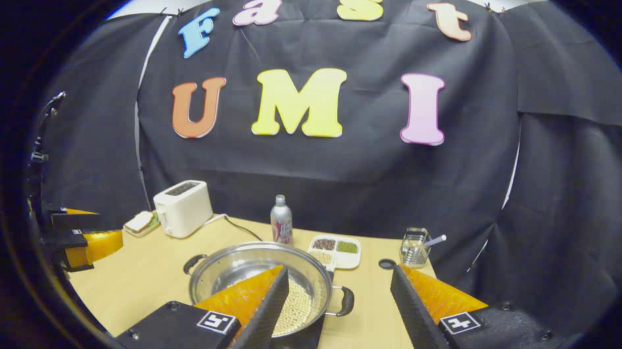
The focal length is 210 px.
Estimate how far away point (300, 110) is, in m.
0.755
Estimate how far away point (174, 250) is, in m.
0.521
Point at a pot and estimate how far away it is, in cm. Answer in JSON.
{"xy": [241, 261], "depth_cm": 42.7}
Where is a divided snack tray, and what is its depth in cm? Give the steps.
Pixel: (335, 249)
Opposite edges: (308, 249), (359, 255)
Size in the image = √((359 - 308)² + (255 - 249)²) = 51 px
Physical size ≈ 15.9 cm
Distance from the camera = focal length × physical size / size in the image = 210 × 15.9 / 51 = 65.5 cm
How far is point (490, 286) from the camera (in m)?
0.630
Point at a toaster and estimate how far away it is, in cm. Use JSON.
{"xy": [183, 203], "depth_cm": 58.1}
